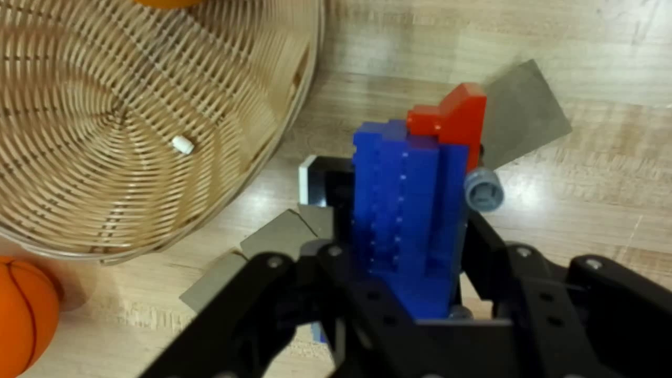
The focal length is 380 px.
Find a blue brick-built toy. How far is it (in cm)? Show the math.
Location: (409, 210)
Edge pixels: (352, 218), (465, 221)
Size in pixels = √((465 - 352)² + (221 - 218)²) = 113 px
Real size ≈ 3.9 cm
Depth = focal length · real size / size in pixels = 380 · 3.9 / 113 = 13.1 cm
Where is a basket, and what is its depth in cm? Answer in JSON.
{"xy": [129, 75], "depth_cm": 21.6}
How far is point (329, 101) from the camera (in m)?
0.214
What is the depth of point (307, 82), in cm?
15.5
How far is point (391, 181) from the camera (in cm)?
13.0
